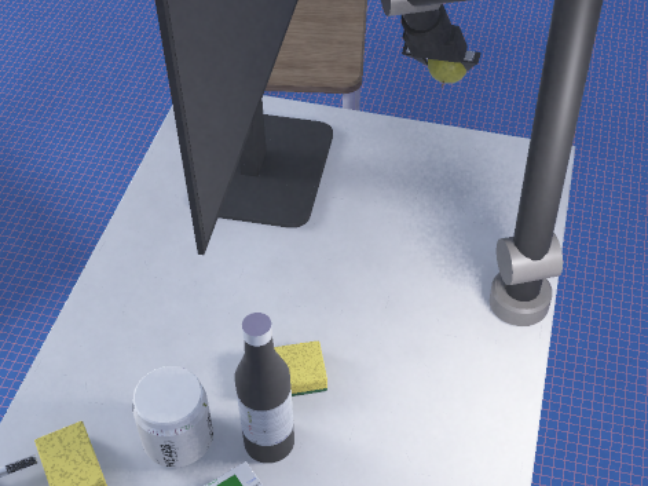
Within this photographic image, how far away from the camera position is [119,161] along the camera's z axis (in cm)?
273.3

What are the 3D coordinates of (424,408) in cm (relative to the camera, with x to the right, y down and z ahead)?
(12.2, 20.1, 120.4)

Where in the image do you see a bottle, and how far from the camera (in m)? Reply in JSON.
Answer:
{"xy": [264, 394], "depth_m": 1.052}

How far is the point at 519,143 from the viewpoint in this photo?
1.51 m

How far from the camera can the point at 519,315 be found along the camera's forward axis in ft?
4.14

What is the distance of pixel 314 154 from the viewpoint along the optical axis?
4.866 feet

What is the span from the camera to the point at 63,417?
1203 mm

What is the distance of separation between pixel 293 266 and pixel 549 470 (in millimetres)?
1013

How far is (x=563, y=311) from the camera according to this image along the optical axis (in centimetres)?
237.3

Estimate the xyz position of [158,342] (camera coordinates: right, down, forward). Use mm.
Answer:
(-211, 127, 1275)

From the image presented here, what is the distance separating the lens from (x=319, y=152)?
4.878ft

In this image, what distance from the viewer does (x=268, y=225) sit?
1402mm

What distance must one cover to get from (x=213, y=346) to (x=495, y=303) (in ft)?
1.20

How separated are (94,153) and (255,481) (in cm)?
181.9

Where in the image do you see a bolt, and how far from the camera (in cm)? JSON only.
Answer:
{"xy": [0, 472], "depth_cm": 113.5}
